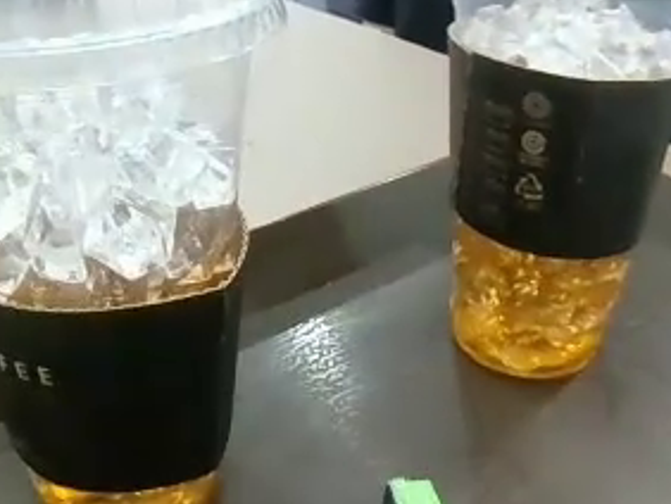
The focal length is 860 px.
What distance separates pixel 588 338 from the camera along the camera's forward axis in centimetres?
29.4

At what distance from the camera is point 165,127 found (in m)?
0.161

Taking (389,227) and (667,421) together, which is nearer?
(667,421)

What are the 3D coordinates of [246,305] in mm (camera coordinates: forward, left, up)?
(326, 34, -20)

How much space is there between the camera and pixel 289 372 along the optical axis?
0.299 metres

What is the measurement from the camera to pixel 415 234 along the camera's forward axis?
0.373 m

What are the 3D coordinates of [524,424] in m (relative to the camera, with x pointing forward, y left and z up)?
(0.280, -0.064, -0.057)

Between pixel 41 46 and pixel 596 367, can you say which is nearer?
pixel 41 46

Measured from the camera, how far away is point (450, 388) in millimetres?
296

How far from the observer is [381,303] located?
336 millimetres

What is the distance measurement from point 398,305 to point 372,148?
0.153 m

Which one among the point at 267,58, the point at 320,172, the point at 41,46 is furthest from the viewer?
the point at 267,58

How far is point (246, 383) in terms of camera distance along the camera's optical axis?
0.294m

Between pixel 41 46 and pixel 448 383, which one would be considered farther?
pixel 448 383

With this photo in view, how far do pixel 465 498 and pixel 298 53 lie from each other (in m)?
0.411

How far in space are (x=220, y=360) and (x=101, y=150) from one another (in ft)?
0.216

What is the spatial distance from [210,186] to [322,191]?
0.249 meters

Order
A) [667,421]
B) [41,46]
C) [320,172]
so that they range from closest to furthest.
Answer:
[41,46], [667,421], [320,172]

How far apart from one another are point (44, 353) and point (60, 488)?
0.054 meters

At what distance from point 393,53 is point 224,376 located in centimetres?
43.7

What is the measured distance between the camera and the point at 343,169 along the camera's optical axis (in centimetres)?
44.3

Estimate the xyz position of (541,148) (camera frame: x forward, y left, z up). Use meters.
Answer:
(0.245, -0.060, 0.030)

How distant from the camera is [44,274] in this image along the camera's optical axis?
0.556 feet
